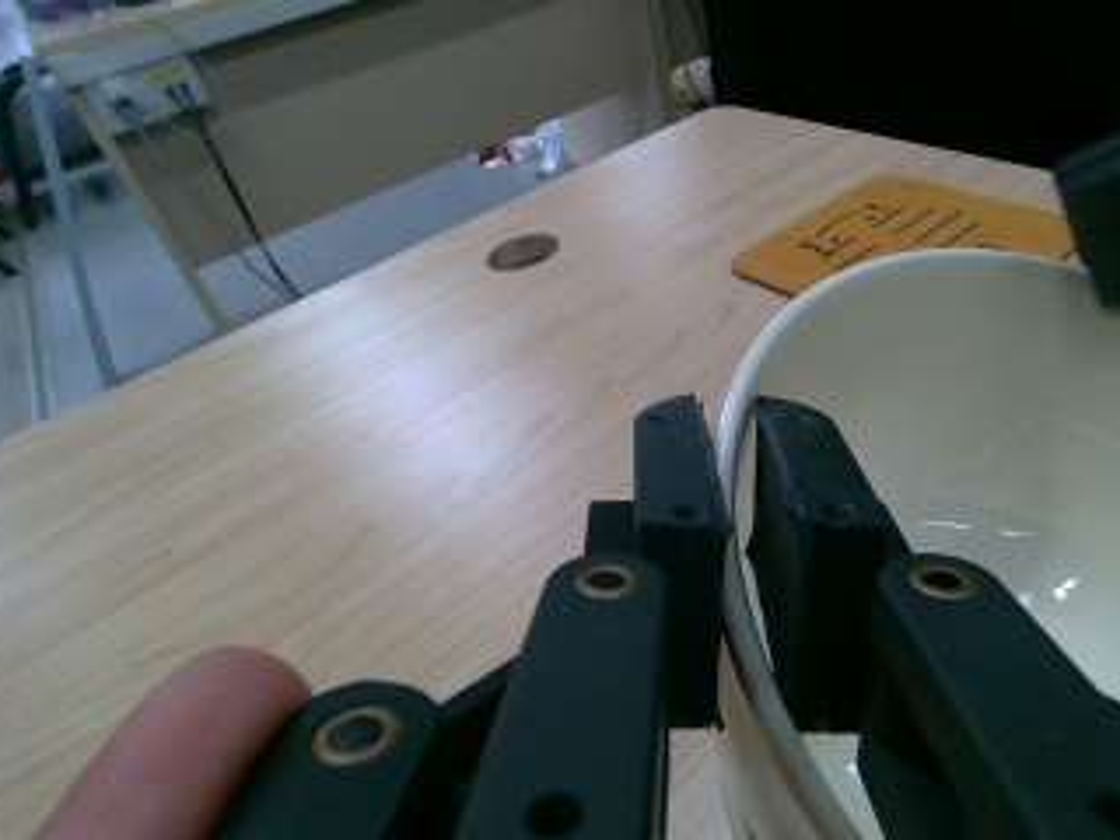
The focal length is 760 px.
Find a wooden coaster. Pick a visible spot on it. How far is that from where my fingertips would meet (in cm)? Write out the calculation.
Where the fingertips would meet: at (726, 470), depth ≈ 11.4 cm
Wooden coaster: at (901, 215), depth ≈ 43.6 cm
Forward = object depth - fingertip depth = 43.6 - 11.4 = 32.2 cm
Right of the fingertips ≈ 12.8 cm
Down from the fingertips ≈ -12.6 cm
Distance = √(forward² + right² + down²) = √(32.2² + 12.8² + (-12.6)²) = 36.9 cm
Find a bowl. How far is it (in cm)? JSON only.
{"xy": [1100, 449], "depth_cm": 17.4}
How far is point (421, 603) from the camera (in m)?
0.284
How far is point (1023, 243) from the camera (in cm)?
39.0
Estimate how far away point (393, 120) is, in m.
1.518
